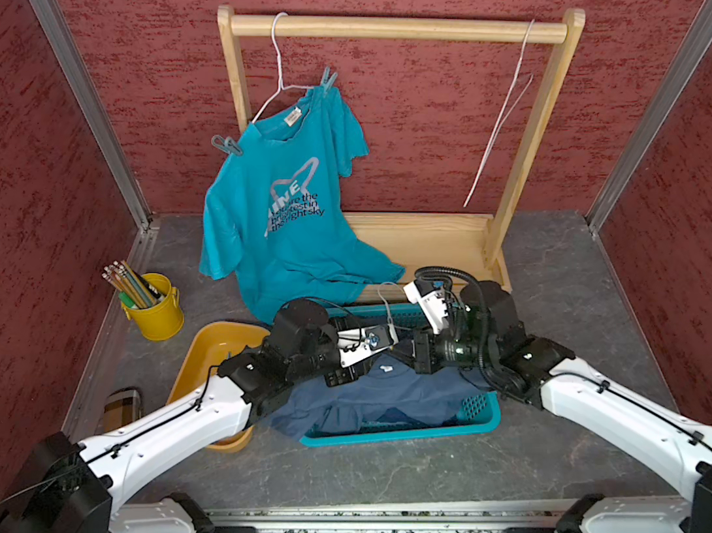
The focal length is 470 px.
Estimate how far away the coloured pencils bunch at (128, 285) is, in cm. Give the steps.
Actual size ≈ 11.6 cm
Opposite edges: (105, 265), (151, 305)
Size in pixels = √((151 - 105)² + (305 - 265)²) = 61 px
Depth = focal length × actual size / size in pixels = 470 × 11.6 / 61 = 89.4 cm
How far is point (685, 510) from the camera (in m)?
0.511
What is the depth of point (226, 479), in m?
0.831
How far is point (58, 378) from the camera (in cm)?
91.6
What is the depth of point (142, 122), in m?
1.053
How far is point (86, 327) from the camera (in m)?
1.026
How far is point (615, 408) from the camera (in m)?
0.510
